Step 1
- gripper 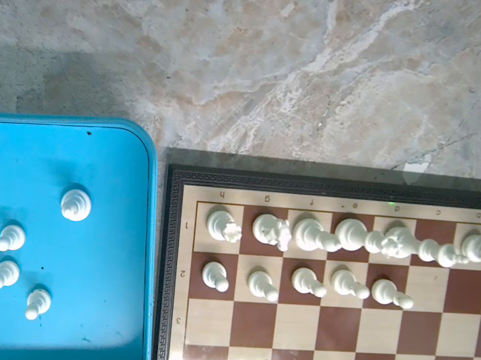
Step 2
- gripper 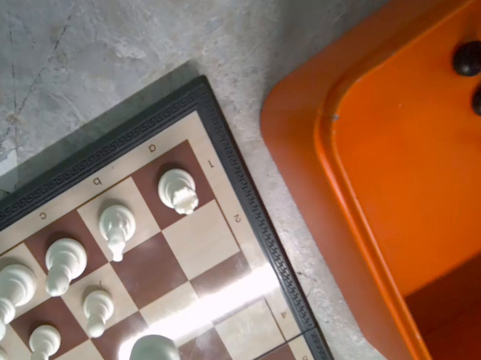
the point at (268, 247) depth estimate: 18.3 centimetres
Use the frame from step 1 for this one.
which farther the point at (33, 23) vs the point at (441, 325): the point at (441, 325)
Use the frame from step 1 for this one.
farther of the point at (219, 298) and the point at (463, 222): the point at (463, 222)
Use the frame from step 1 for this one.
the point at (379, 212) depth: 25.9 centimetres
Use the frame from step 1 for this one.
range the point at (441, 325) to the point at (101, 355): 24.7 centimetres
